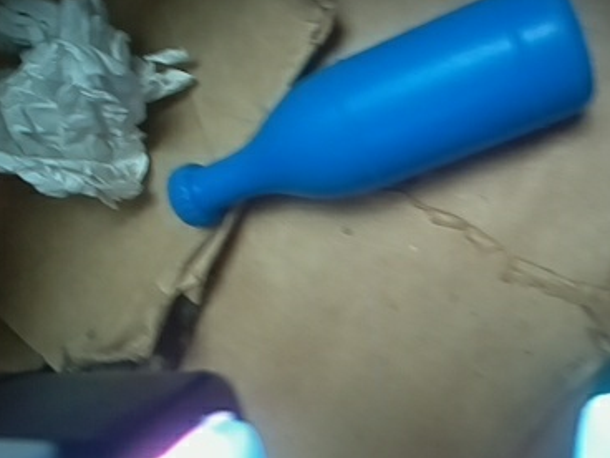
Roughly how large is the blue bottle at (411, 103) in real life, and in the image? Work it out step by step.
True span ~ 10.9 cm
Opposite edges: (171, 199), (582, 35)
Span in pixels = sqrt((582 - 171)**2 + (199 - 35)**2) = 443 px
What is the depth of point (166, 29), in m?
0.168
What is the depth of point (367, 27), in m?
0.155
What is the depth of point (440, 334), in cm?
15.0
